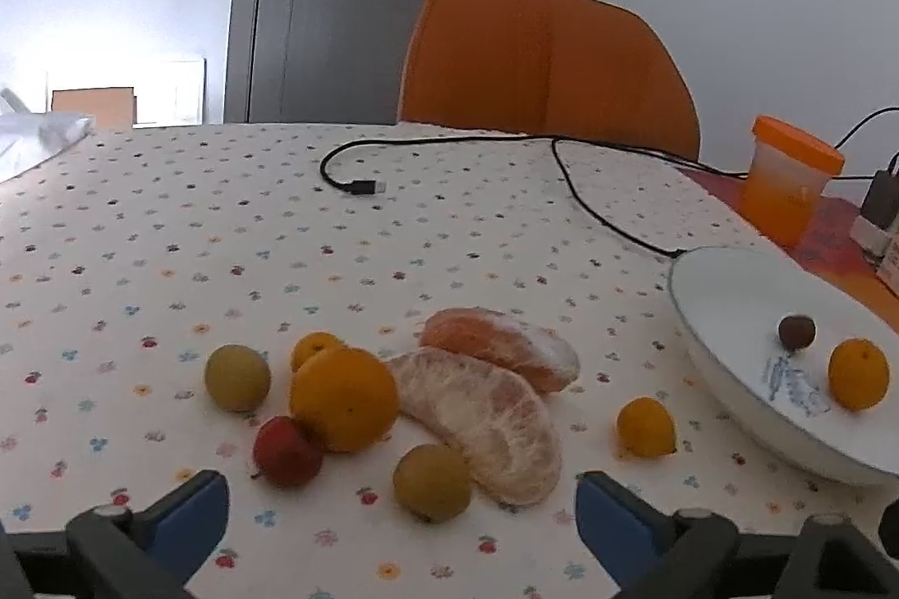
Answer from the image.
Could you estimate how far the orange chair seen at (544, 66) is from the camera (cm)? 79.0
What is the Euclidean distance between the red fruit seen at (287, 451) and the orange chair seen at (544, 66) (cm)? 76.2
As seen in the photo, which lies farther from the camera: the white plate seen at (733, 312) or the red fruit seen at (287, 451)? white plate
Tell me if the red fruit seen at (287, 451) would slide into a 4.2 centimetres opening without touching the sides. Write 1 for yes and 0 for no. 1
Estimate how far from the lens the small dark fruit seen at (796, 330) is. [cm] 32.2
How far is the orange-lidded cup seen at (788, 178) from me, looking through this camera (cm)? 48.0
